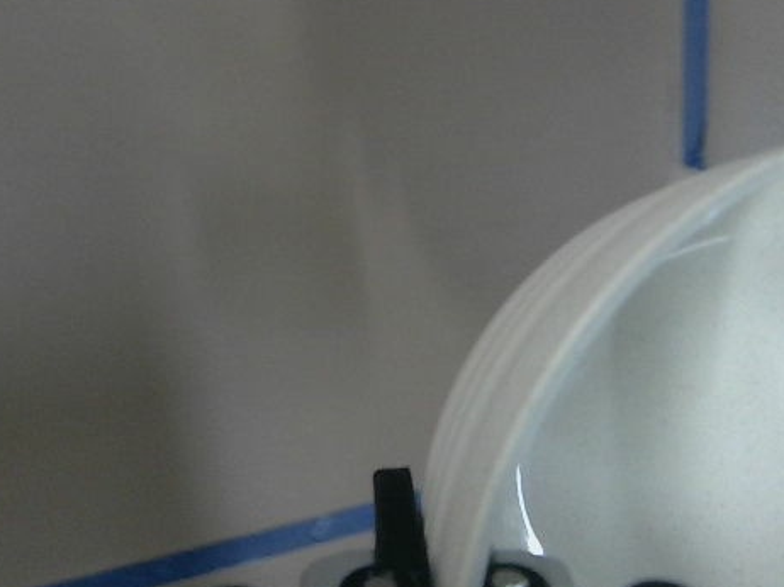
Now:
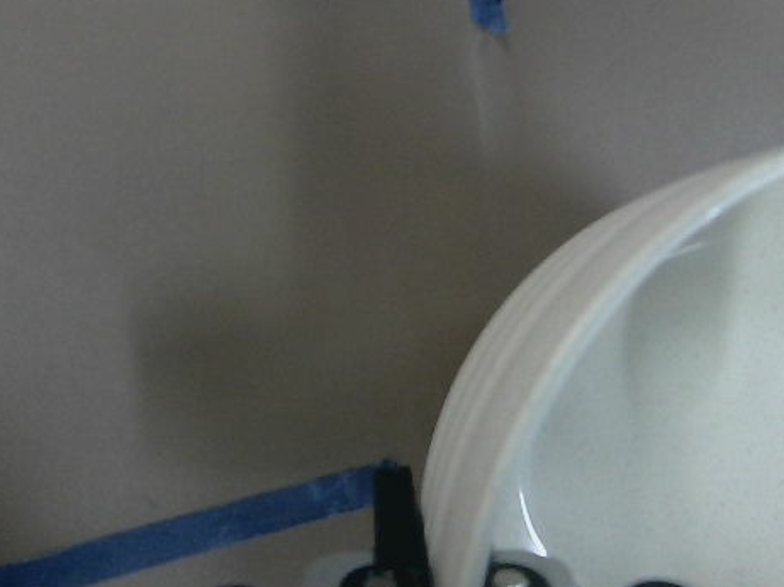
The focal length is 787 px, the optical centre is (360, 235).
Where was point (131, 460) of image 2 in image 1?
[316, 437]
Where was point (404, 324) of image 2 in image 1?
hidden
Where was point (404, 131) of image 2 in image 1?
[508, 199]
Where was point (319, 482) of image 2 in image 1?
hidden
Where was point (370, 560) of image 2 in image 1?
on the gripper
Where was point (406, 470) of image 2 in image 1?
on the gripper
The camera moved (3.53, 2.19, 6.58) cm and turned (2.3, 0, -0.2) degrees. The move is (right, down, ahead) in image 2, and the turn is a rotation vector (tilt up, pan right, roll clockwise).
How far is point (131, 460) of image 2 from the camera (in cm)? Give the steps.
In image 1: (316, 437)
Lens distortion: small
Without the rotation = (316, 437) rotated by (-2.3, 0, 0.2) degrees = (315, 471)
Disparity in x = 315 - 131 = 184 px
Pixels from centre = 315 - 360 = -45 px
Depth = (focal length * move right - pixels from centre * move ahead) / disparity = (787 * 3.53 - (-45) * 6.58) / 184 = (2778.11 - (-296.1)) / 184 = 3074.21 / 184 = 16.7 cm
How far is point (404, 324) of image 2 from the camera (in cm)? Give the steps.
In image 1: hidden, so can't triangulate
Depth by eye ≈ 18.1 cm
